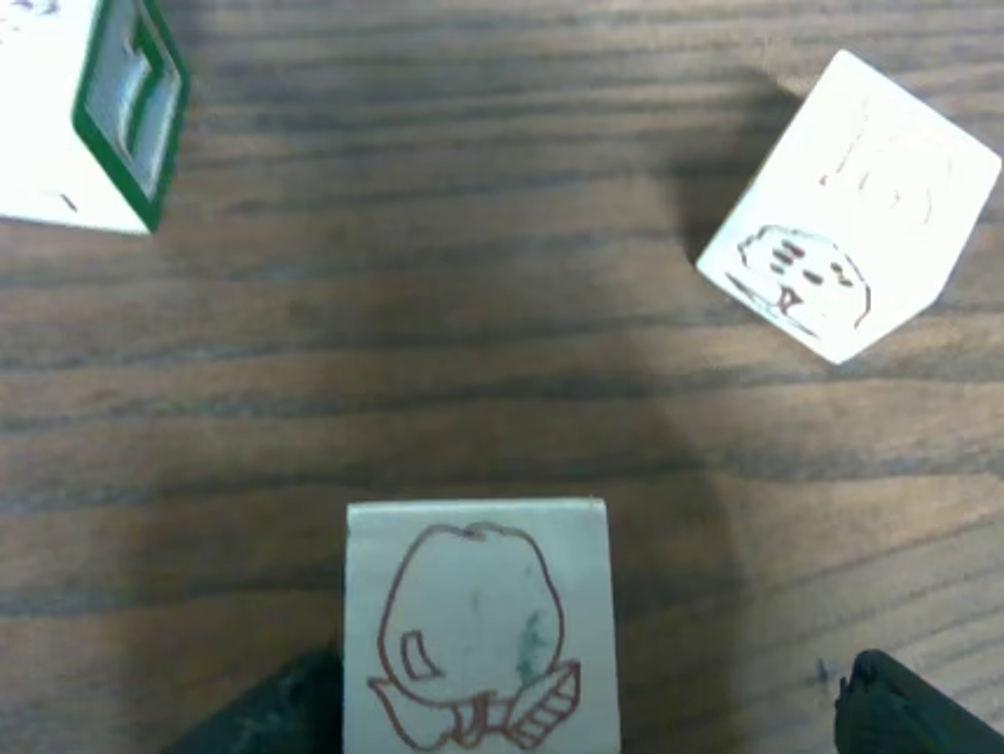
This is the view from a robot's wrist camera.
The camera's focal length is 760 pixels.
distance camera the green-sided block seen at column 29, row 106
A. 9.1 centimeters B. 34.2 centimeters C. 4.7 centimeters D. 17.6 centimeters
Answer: A
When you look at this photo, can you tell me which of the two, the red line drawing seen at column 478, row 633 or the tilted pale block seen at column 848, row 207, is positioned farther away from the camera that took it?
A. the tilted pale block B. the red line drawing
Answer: A
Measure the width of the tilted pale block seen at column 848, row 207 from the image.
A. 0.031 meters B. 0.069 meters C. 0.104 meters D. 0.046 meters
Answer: A
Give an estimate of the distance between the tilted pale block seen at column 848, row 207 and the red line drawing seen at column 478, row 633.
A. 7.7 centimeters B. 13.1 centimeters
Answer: A
